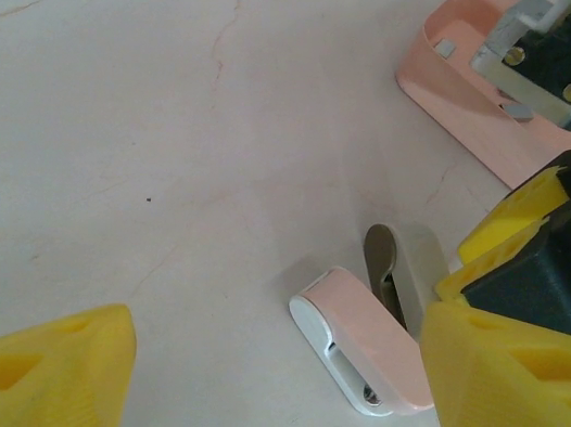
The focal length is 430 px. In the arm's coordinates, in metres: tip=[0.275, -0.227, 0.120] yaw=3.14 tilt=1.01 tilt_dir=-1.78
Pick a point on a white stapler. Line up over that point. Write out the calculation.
White stapler: pixel (424, 251)
Going straight down, the gripper lands at: (202, 368)
Error right in the picture ≈ 0.099 m
Error up in the picture ≈ 0.049 m
Picture right, in the arm's axes = (cos(yaw), sin(yaw)) = (cos(3.14), sin(3.14)) = (-1.000, 0.002)
Picture up, in the arm's axes = (-sin(yaw), cos(yaw)) = (-0.002, -1.000)
Move = error right × picture right + error up × picture up = 0.099 × (-1.000, 0.002) + 0.049 × (-0.002, -1.000) = (-0.099, -0.049) m
Target = tip + move = (0.275, -0.227) + (-0.099, -0.049) = (0.176, -0.276) m
Distance to move = √((-0.099)² + (-0.049)²) = 0.110 m
Lined up to begin with (within 0.02 m)? 0.110 ≥ 0.02, so no
